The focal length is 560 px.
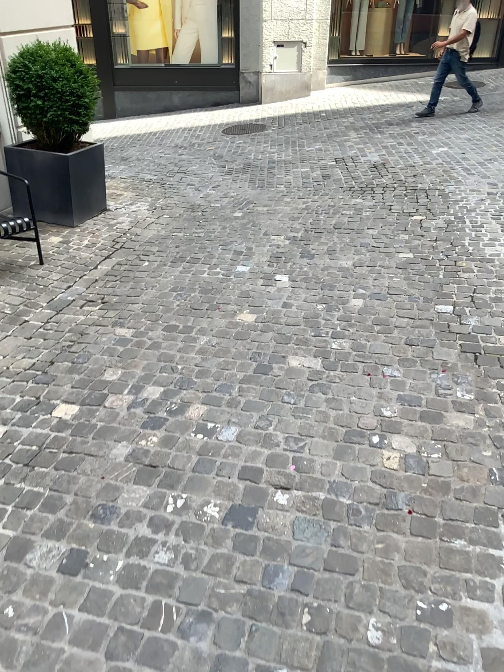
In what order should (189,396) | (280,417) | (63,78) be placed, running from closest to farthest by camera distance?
(280,417) < (189,396) < (63,78)

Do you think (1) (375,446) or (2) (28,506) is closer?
(2) (28,506)

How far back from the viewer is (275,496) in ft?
6.57

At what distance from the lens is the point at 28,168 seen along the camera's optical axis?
15.1 feet

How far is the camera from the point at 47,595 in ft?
5.50

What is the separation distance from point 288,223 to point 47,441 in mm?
3101

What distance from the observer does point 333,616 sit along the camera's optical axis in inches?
61.9

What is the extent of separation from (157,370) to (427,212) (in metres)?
3.15

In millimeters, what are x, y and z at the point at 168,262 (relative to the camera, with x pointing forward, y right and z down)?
(4141, -616, -491)

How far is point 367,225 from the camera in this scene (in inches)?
184

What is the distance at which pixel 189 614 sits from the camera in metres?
1.60

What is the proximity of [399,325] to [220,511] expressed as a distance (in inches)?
63.7

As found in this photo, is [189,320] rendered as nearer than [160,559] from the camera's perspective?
No

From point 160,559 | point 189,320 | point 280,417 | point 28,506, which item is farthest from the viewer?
point 189,320

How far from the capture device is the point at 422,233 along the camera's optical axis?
4414 mm

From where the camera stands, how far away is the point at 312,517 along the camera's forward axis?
191 centimetres

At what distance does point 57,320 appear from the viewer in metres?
3.37

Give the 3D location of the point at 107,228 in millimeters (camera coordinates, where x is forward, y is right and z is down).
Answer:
(4828, -1240, -868)

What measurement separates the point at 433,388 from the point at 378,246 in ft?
6.21

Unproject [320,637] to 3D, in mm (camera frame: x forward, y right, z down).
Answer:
(1520, 189, 842)

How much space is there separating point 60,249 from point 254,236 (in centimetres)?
155

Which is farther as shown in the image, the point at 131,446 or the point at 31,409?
the point at 31,409

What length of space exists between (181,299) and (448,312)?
5.32 ft
